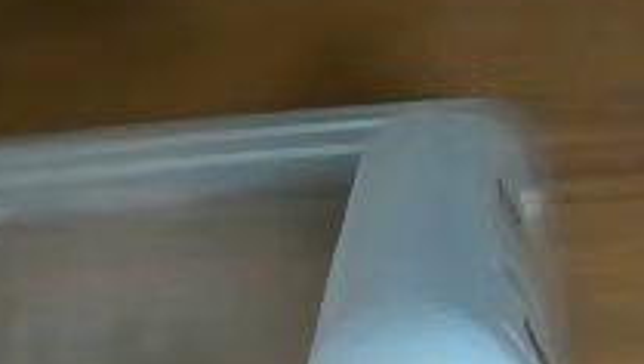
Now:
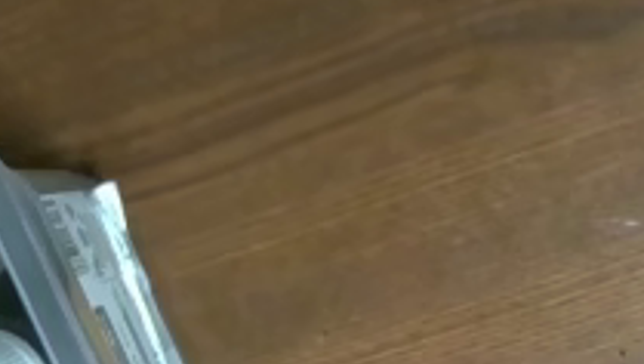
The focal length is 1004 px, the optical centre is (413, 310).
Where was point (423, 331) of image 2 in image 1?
out of view
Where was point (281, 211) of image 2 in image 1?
[640, 246]
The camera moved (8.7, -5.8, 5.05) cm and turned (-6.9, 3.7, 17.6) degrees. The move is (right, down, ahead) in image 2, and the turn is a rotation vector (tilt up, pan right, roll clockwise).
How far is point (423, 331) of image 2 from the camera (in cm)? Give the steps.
Match in image 1: out of view, so can't triangulate
Depth by eye ~ 33.2 cm
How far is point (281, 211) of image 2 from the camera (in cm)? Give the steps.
Match in image 1: (640, 246)
Lens distortion: small
Without the rotation = (640, 246) rotated by (6.9, -3.7, -17.6) degrees = (529, 70)
Parallax in x = 529 - 281 = 248 px
Pixels from centre = 529 - 413 = 116 px
Depth = (focal length * move right - pixels from centre * move ahead) / parallax = (1004 * 8.7 - 116 * 5.05) / 248 = (8734.8 - 585.8) / 248 = 8149 / 248 = 32.9 cm
